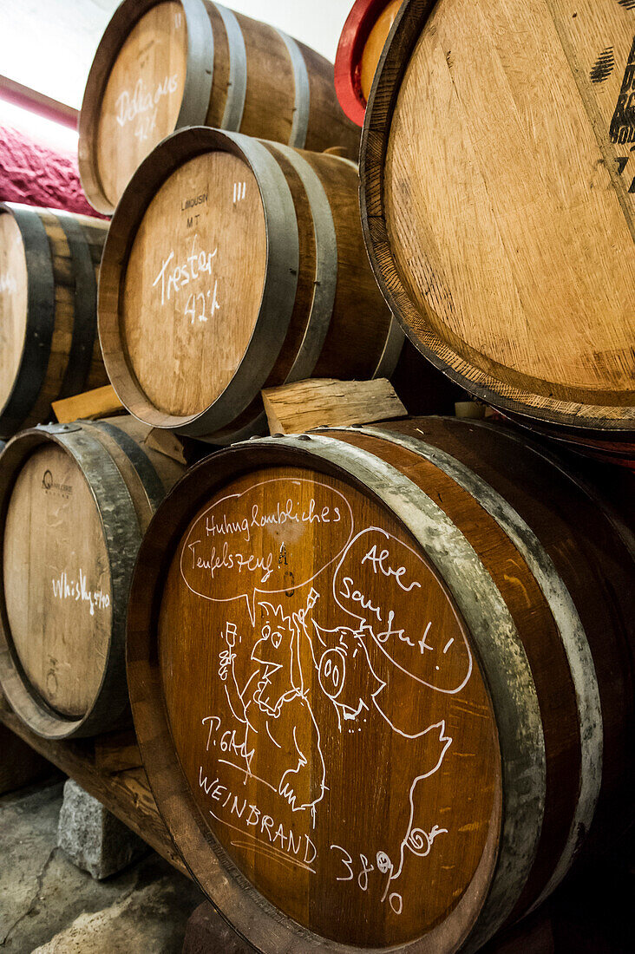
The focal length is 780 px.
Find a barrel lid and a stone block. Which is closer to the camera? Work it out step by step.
Barrel lid: pixel (315, 713), depth ≈ 90.6 cm
Stone block: pixel (94, 835), depth ≈ 155.3 cm
Depths: 90.6 < 155.3
Closer: barrel lid
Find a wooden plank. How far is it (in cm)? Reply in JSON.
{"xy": [329, 404], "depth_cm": 108.5}
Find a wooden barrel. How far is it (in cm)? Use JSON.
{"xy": [236, 282], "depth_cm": 115.6}
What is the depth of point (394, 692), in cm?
82.9
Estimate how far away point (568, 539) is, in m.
0.846
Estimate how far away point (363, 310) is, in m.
1.157
